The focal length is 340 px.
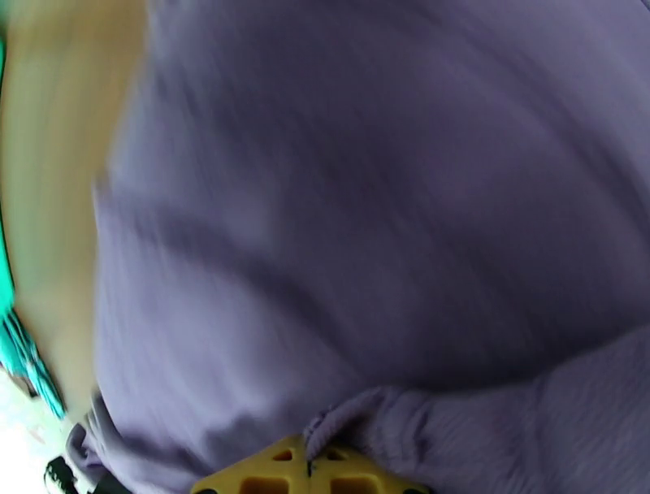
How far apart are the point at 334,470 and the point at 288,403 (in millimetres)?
33

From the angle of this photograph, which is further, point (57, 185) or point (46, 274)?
point (46, 274)

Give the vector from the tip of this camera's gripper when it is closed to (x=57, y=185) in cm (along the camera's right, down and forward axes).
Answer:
(-11.7, -8.6, 2.1)

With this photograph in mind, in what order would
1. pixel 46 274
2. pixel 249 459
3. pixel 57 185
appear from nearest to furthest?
pixel 249 459, pixel 57 185, pixel 46 274

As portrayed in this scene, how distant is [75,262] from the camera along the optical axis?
0.134 m

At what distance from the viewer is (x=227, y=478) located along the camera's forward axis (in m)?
0.065

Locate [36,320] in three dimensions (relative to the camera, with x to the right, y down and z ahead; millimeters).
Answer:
(-287, 50, 248)

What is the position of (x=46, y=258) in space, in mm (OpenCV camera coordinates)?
(-164, -7, 153)

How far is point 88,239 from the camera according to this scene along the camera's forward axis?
117 millimetres

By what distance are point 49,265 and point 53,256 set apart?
19mm

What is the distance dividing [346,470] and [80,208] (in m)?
0.131

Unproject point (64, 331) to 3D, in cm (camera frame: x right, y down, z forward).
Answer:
(-19.5, 4.7, 20.1)

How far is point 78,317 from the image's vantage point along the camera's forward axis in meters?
0.166

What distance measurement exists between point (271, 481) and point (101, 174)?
107 mm

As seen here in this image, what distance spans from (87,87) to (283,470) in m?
0.127

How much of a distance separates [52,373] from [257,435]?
45.6cm

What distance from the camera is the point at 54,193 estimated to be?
0.115 metres

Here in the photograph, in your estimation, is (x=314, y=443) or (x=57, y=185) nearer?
(x=314, y=443)

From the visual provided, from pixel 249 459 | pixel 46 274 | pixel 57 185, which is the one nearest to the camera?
pixel 249 459

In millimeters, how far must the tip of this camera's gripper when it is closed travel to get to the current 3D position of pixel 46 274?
199

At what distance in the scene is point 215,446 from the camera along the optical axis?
131mm

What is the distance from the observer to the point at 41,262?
161 mm

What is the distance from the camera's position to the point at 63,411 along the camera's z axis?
0.474 meters

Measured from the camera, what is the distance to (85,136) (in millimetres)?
89
